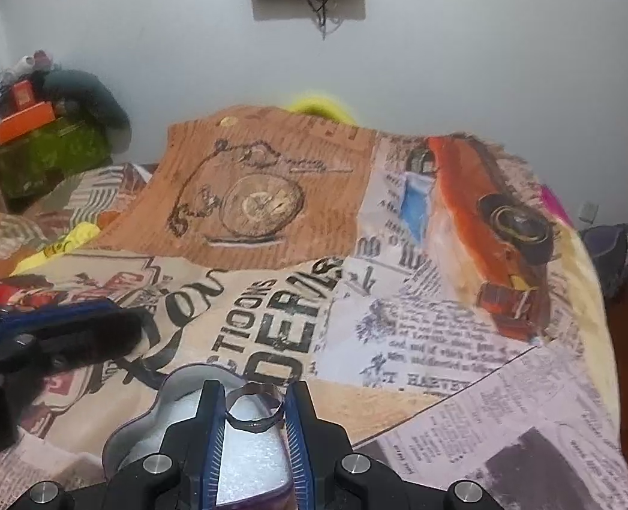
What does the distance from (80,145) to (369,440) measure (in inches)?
67.86

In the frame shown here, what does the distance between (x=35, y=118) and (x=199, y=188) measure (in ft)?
3.821

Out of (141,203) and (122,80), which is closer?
(141,203)

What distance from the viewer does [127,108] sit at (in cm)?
149.9

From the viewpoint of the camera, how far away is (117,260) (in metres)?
0.471

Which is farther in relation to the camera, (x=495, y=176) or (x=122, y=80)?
(x=122, y=80)

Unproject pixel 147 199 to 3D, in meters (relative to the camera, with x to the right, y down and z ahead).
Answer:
(-0.289, -0.105, 0.603)

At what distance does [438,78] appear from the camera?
1208mm

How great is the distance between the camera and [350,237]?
1.581 feet

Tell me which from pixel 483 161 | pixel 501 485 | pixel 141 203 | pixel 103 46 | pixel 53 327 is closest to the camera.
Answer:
pixel 53 327

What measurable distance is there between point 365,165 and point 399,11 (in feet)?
2.944

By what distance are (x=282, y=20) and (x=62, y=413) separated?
1.410 metres

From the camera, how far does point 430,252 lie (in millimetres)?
503

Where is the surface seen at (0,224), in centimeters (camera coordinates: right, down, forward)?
(-85.6, -11.9, 76.0)

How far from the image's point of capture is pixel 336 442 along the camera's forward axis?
8.4 cm

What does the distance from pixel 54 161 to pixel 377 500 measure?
5.524 ft

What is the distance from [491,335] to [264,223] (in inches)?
14.24

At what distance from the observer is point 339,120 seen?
4.556 ft

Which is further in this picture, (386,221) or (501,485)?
(386,221)

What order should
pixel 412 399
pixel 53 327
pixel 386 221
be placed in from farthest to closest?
pixel 386 221
pixel 412 399
pixel 53 327

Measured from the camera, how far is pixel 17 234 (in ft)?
2.449

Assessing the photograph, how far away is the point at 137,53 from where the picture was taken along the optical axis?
133.9 cm

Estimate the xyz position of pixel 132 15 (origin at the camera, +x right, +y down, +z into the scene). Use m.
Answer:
(-0.715, -1.087, 1.231)
